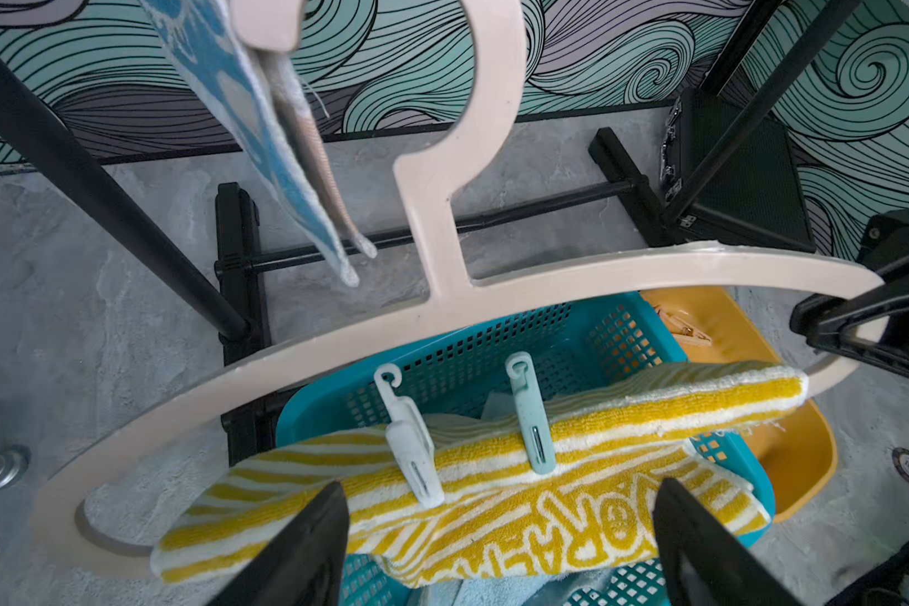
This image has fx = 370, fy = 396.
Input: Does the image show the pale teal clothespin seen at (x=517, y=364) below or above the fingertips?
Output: above
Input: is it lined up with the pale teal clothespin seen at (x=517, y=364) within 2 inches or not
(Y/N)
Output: Y
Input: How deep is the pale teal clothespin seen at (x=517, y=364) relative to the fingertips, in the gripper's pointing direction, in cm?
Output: 7.8 centimeters
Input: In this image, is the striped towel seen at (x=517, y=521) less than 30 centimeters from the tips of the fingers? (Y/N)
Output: Y
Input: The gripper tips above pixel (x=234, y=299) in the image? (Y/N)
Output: N
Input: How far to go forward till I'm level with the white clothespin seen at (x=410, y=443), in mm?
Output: 68 millimeters
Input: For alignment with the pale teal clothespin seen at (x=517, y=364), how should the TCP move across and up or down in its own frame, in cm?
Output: right 0.7 centimeters and down 2.5 centimeters
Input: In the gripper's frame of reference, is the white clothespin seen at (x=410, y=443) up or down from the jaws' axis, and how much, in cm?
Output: down 6.1 centimeters
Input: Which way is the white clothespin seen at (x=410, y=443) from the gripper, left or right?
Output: left
